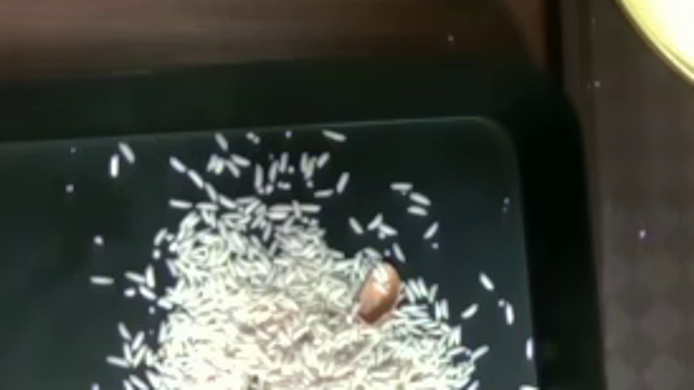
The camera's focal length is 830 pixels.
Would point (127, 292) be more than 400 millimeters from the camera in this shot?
No.
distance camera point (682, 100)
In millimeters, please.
277 millimeters.
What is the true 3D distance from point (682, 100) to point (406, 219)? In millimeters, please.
105 millimeters.
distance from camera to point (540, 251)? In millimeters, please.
265 millimeters.
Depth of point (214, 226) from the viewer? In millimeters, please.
267 millimeters.
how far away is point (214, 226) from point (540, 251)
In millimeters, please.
105 millimeters.
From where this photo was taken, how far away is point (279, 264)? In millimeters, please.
266 millimeters.
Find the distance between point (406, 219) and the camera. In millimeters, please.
269 millimeters.
